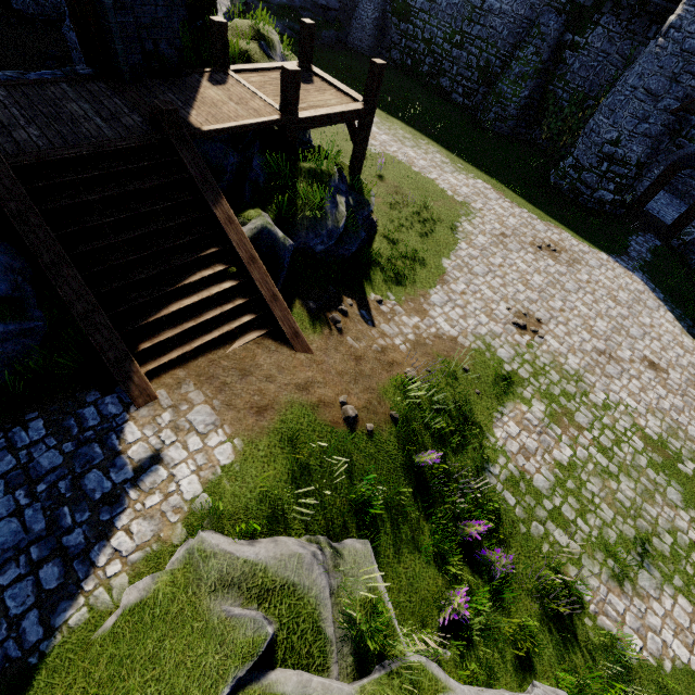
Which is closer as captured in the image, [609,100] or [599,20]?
[609,100]

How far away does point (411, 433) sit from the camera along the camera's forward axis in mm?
8180

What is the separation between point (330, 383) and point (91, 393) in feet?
13.9

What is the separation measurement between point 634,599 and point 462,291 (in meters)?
9.14

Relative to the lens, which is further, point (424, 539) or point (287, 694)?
point (424, 539)

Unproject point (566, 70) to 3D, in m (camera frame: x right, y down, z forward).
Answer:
(12.85, -16.29, 20.41)

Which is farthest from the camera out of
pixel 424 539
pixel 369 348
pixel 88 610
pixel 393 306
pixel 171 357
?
pixel 393 306

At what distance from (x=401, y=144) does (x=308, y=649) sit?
2074 cm

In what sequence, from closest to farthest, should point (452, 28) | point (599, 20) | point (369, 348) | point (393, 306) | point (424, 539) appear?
point (424, 539)
point (369, 348)
point (393, 306)
point (599, 20)
point (452, 28)

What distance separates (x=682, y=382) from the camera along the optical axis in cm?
1187

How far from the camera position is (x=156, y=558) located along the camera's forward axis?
185 inches

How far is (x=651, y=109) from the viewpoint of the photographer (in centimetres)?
1608

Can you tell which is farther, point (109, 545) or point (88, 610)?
point (109, 545)

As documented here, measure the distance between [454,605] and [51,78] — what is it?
13.5 metres

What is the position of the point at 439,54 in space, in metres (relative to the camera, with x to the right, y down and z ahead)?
(6.56, -20.92, 24.84)

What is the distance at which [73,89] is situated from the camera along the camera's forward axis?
290 inches

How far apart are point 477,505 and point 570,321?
8.23 m

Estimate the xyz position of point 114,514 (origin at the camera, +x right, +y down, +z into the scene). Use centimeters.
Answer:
(-328, 235, 489)

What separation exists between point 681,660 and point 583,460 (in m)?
4.01

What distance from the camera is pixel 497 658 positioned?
21.0 feet

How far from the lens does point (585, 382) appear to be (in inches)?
432

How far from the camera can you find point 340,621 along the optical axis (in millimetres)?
4719

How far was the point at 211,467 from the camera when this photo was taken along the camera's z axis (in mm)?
5531
